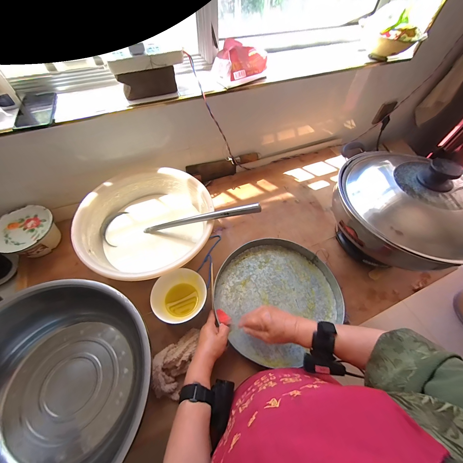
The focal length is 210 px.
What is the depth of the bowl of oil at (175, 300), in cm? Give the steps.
Endpoints: (150, 296), (206, 296)
True size ≈ 14.0 cm
Apparent size = 206 - 150 = 56 px
Depth = focal length · true size / apparent size = 210 · 14.0 / 56 = 52.5 cm
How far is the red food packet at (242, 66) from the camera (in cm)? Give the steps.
Endpoints: (212, 65), (267, 65)
True size ≈ 15.7 cm
Apparent size = 267 - 212 = 55 px
Depth = focal length · true size / apparent size = 210 · 15.7 / 55 = 59.9 cm
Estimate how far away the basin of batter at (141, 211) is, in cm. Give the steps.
Endpoints: (71, 225), (213, 224)
True size ≈ 39.8 cm
Apparent size = √((213 - 71)² + (225 - 224)²) = 142 px
Depth = focal length · true size / apparent size = 210 · 39.8 / 142 = 58.9 cm
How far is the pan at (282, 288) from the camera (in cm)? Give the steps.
Endpoints: (213, 305), (345, 305)
True size ≈ 34.9 cm
Apparent size = 345 - 213 = 132 px
Depth = focal length · true size / apparent size = 210 · 34.9 / 132 = 55.5 cm
